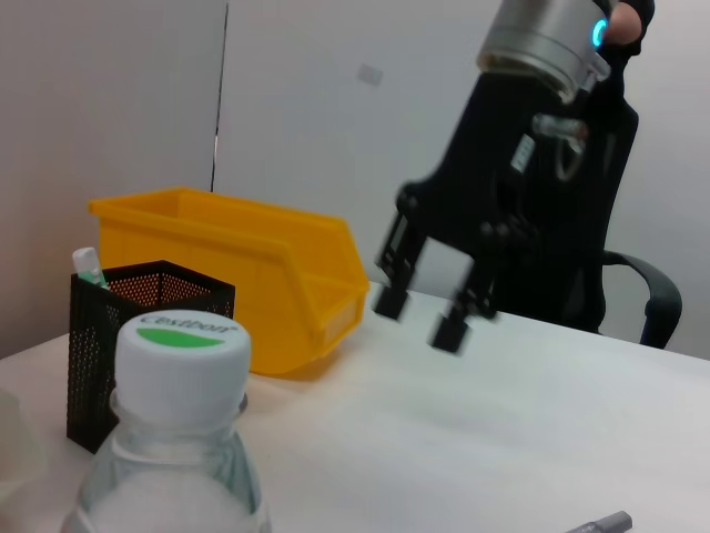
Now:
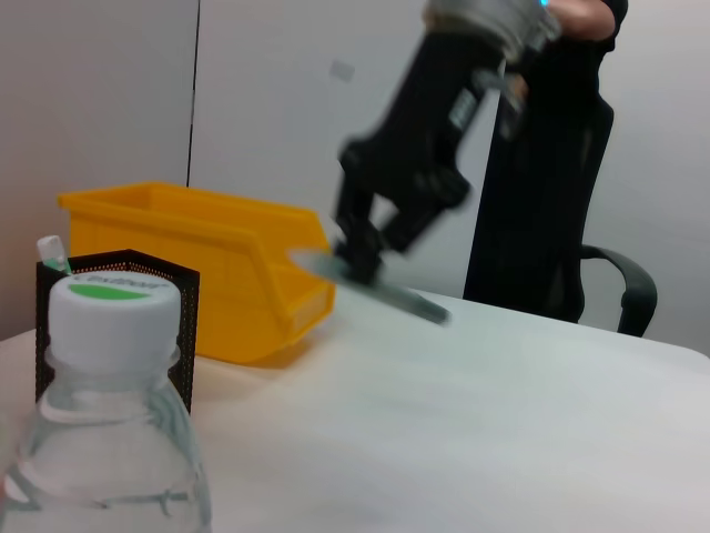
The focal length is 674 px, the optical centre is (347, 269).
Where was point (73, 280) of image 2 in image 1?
[140, 322]
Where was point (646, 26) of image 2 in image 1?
[671, 29]
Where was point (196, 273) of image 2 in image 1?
[232, 287]
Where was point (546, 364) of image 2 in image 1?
[578, 380]
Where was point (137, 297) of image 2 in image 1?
[209, 344]
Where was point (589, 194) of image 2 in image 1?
[613, 200]
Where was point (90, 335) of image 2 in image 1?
[161, 386]
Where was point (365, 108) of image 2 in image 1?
[393, 113]
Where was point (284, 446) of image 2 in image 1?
[317, 465]
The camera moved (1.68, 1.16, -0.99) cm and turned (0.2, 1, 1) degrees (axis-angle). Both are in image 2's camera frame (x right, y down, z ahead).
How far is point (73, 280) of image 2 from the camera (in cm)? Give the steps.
Same point in image 1: (140, 322)
Lens distortion: small
Corrected for the turn = (140, 322) rotated by (-0.2, -1, -1) degrees = (128, 328)
Shift in x = 128 - 73 = 55 px
Pixels from centre = 128 - 347 = -219 px
Depth = (focal length * move right - pixels from centre * move ahead) / shift = (674 * 1.68 - (-219) * (-0.99)) / 55 = (1132.32 - 216.81) / 55 = 915.51 / 55 = 16.6 cm
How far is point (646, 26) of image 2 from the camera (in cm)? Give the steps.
Same point in image 1: (671, 29)
Lens distortion: small
Corrected for the turn = (671, 29) rotated by (-0.2, -1, -1) degrees = (652, 28)
Shift in x = 652 - 646 = 6 px, too small to triangulate
Depth by eye ≈ 225.7 cm
